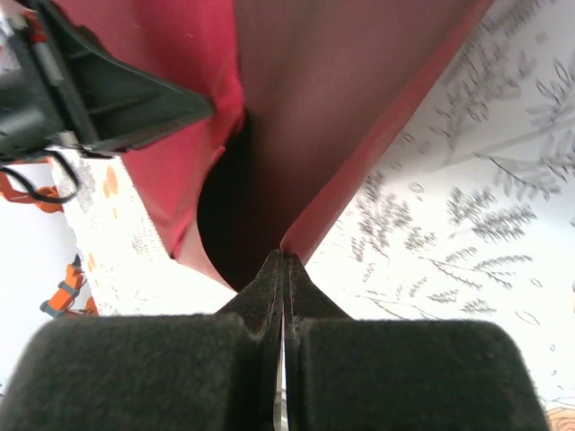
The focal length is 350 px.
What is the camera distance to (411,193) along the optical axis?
0.18m

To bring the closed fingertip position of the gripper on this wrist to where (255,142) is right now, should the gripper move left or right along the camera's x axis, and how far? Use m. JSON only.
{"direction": "left", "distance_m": 0.022}

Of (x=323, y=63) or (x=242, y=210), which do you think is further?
(x=242, y=210)

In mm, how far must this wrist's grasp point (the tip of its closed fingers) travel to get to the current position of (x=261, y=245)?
114

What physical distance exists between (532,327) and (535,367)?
0.066 ft

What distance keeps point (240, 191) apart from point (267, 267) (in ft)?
0.50

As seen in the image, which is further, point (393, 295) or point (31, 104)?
point (31, 104)

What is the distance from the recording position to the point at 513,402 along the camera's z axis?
1.16 inches

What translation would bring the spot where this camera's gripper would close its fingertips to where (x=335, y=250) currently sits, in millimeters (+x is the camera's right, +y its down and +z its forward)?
(32, 4, 79)

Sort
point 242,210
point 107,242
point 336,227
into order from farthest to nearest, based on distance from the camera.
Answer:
point 107,242 → point 242,210 → point 336,227

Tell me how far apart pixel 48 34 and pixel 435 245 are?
263 mm

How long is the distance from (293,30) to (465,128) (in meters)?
0.12

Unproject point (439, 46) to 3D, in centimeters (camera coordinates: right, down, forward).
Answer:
(6.5, -7.3, 15.2)

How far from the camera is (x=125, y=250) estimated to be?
530mm

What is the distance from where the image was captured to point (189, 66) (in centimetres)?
28.4

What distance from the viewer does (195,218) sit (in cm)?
31.1

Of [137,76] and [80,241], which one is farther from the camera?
[80,241]

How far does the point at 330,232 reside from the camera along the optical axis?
0.745 ft

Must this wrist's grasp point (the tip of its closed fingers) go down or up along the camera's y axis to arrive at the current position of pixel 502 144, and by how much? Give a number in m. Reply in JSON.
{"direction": "up", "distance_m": 0.048}

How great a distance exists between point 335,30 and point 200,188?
0.17 metres

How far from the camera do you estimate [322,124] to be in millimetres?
206

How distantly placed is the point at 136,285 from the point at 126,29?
359 mm

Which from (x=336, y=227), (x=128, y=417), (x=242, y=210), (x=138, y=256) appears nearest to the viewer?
(x=128, y=417)

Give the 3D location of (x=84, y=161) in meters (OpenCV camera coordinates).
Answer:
(-0.334, -0.086, 0.570)

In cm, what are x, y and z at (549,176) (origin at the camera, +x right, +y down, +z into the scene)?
(10.3, -1.5, 13.8)

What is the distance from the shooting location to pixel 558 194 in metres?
0.14

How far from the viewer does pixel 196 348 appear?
33 mm
